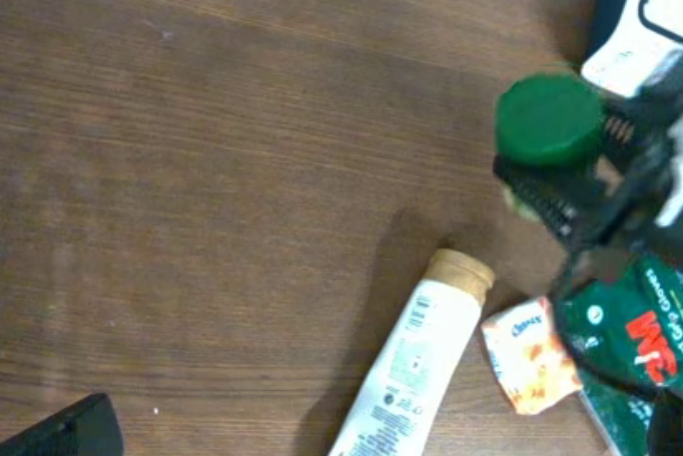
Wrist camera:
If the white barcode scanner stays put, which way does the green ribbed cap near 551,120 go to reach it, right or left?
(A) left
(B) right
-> B
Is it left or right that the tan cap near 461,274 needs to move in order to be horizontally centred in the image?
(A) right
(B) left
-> B
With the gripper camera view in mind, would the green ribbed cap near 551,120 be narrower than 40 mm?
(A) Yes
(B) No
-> B
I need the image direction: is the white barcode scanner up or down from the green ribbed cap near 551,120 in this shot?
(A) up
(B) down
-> A
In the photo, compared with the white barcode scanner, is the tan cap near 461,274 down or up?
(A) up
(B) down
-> B
